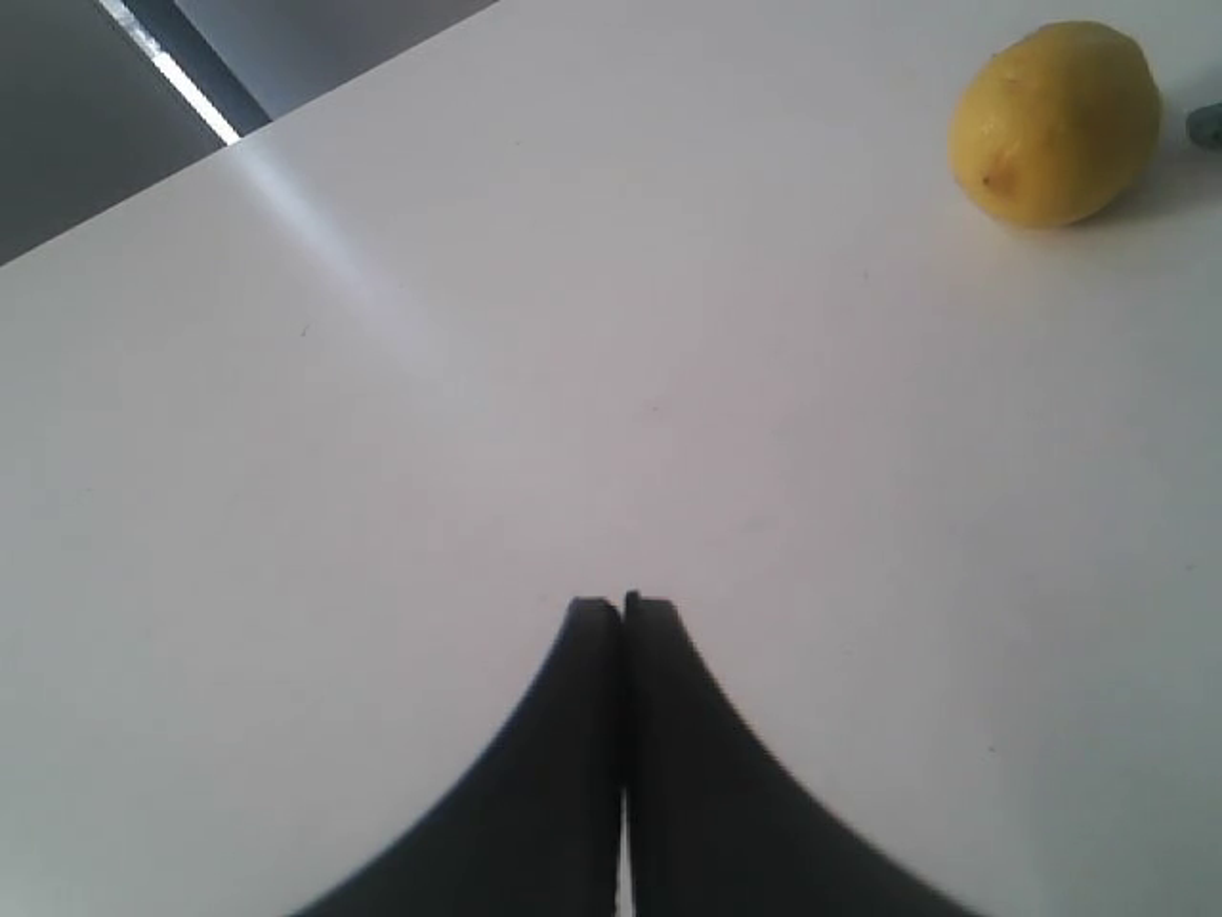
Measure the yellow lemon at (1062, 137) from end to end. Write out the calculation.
True size ~ 5.6 cm
Edge pixels: (1007, 48), (1106, 206)
Apparent size = sqrt((1106 - 1007)**2 + (206 - 48)**2) = 186 px
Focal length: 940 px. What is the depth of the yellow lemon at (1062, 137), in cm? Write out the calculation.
Depth = focal length * true size / apparent size = 940 * 5.6 / 186 = 28.3 cm
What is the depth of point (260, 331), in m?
0.510
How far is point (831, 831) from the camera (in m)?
0.070
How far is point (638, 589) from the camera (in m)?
0.281
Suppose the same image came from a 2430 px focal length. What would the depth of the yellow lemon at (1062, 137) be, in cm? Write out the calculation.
Depth = focal length * true size / apparent size = 2430 * 5.6 / 186 = 73.2 cm
